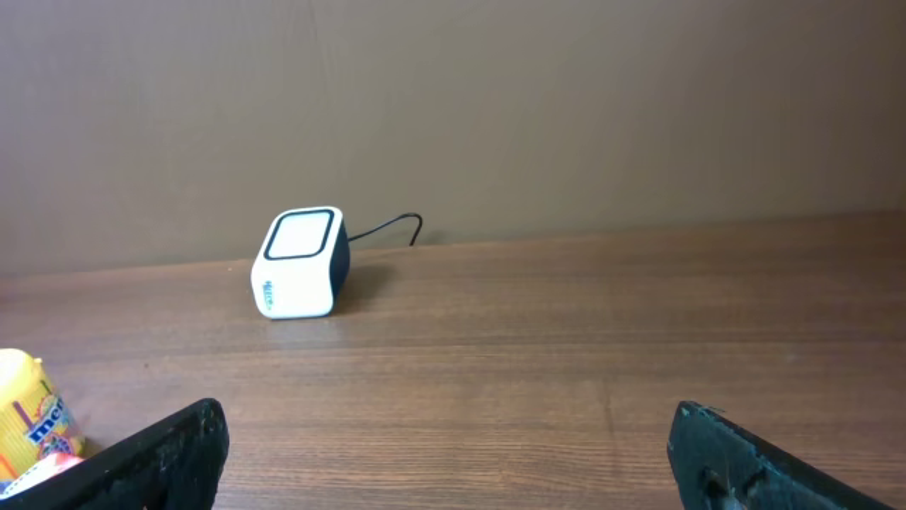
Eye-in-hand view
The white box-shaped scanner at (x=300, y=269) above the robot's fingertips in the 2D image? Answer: yes
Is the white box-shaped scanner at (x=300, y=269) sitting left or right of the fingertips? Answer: left
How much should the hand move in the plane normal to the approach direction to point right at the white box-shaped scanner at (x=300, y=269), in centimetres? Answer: left by 16.0 and down by 14.7
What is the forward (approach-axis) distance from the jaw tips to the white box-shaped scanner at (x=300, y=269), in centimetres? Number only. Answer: 36.3
